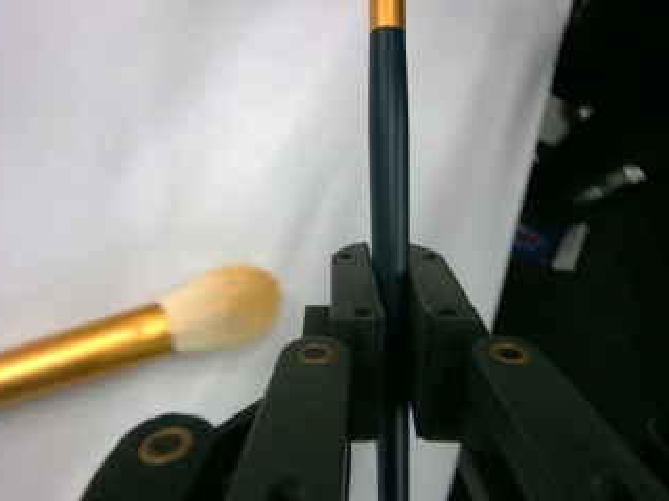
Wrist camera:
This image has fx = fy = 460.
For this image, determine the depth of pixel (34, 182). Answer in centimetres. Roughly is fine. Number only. 14
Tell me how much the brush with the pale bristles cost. I can't tell what the brush cost from a photo.
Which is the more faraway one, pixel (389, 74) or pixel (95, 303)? pixel (95, 303)
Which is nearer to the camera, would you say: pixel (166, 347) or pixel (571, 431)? pixel (571, 431)
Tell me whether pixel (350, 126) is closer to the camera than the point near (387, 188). no
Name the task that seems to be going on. Picking up or placing makeup brushes.
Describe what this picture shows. A black gripper holds a thin dark handle with a gold-colored section over a white surface, where a gold makeup brush with pale bristles lies to the left.
